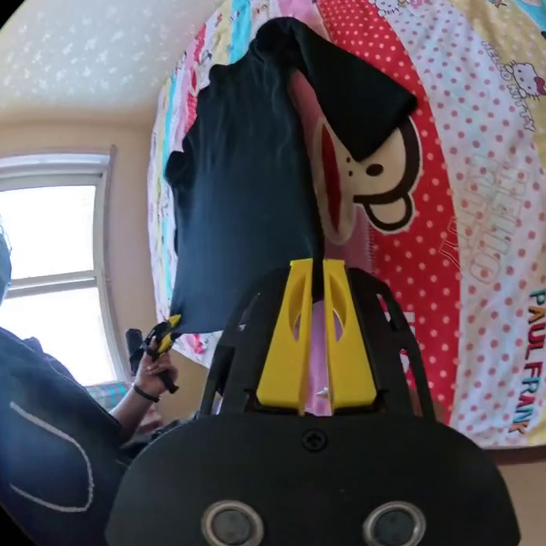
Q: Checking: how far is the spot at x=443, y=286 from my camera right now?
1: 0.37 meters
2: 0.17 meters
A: 2
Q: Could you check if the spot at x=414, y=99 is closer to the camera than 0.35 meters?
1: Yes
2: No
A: 1
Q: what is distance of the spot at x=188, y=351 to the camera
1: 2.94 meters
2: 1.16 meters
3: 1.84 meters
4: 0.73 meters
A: 4
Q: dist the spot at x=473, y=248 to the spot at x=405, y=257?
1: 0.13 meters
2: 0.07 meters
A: 2
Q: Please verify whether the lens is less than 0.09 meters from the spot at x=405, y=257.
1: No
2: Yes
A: 1
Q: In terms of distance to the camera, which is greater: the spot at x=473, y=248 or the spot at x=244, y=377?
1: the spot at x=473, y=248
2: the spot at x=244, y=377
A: 1
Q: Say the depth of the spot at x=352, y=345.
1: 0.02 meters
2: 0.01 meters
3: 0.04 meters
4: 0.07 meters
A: 4
